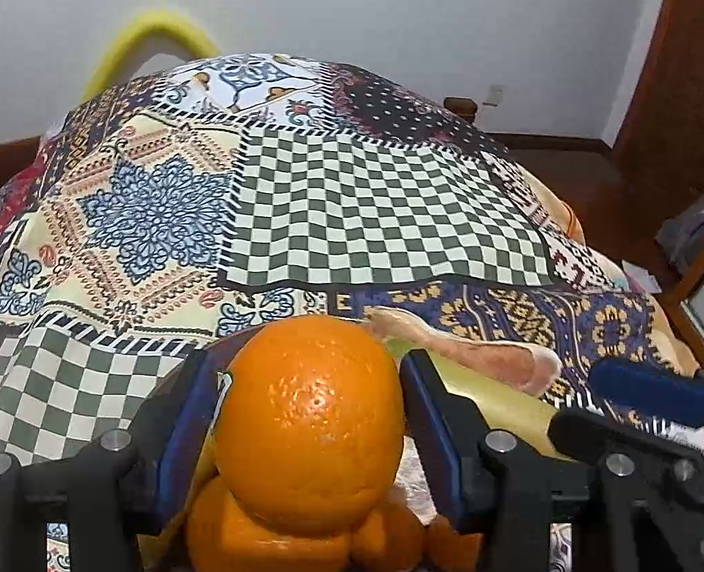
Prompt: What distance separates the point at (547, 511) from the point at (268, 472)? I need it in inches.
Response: 2.6 in

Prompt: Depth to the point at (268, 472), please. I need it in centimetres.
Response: 9.8 cm

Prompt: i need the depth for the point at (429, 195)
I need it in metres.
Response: 0.375 m

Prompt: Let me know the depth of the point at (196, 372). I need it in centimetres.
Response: 10.2 cm

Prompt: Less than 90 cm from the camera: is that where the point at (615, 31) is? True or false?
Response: false

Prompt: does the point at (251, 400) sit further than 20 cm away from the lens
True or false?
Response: false

